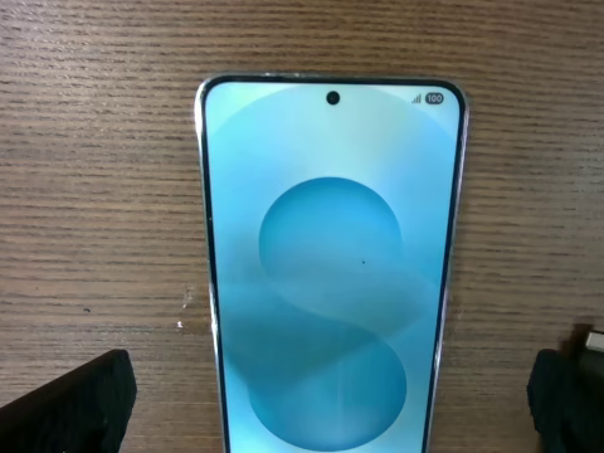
<question>The spot at (4, 126) to the spot at (589, 72), how far, in millimetres? Just the number.</question>
<answer>165</answer>
<question>please estimate depth for the spot at (580, 107)
Measure in millimetres. Just the number.</question>
<answer>111</answer>
<question>Compute the norm of the vector from the spot at (35, 341) to the spot at (580, 107). Measure in millimetres. Just the number.</question>
<answer>184</answer>
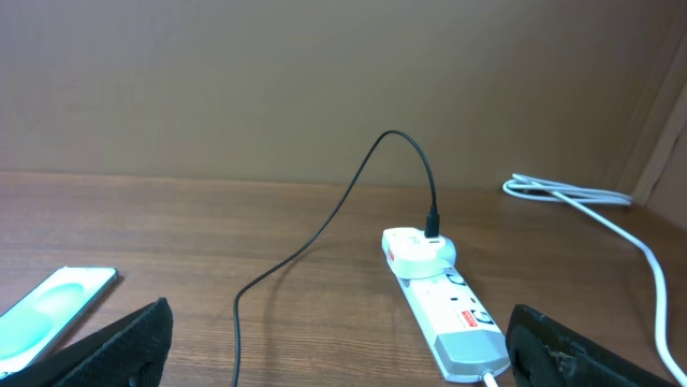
<question>The spot at (649, 80) to the spot at (453, 291), how far, in millimetres? Just the number.</question>
<answer>525</answer>
<question>please estimate depth for the spot at (649, 80)
Measure in millimetres. Just the number.</question>
<answer>561</answer>
<question>Compute the norm of the vector from the spot at (102, 291) to the spot at (77, 17). Measure in millimetres. Just the number.</question>
<answer>442</answer>
